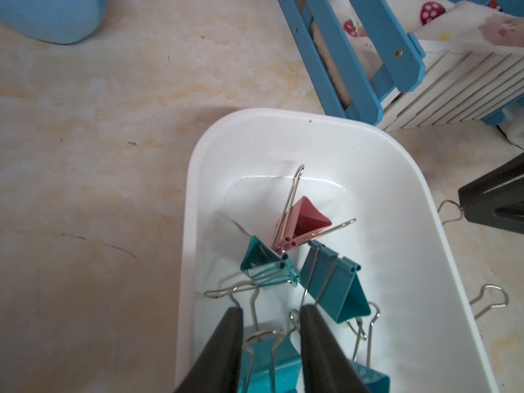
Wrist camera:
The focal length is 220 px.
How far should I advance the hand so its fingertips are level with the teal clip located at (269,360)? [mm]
11 mm
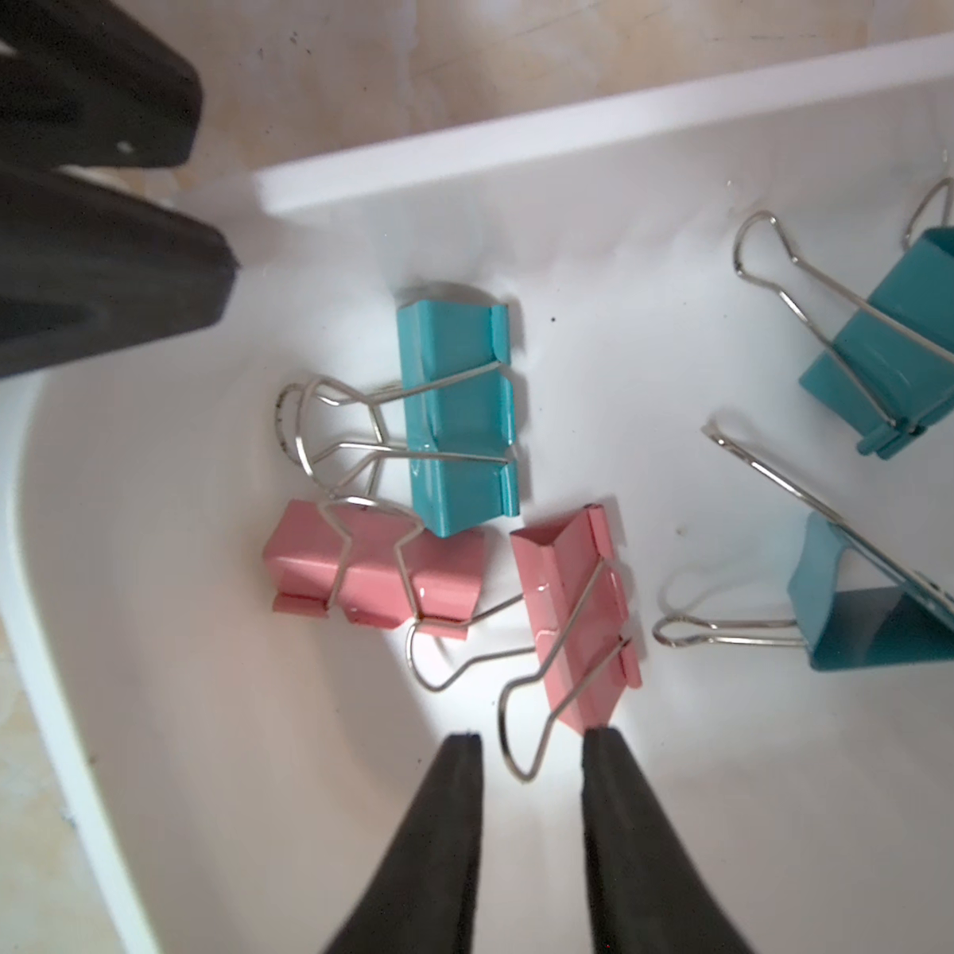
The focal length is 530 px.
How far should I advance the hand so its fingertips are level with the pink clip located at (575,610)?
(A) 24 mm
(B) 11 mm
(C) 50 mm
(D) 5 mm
C
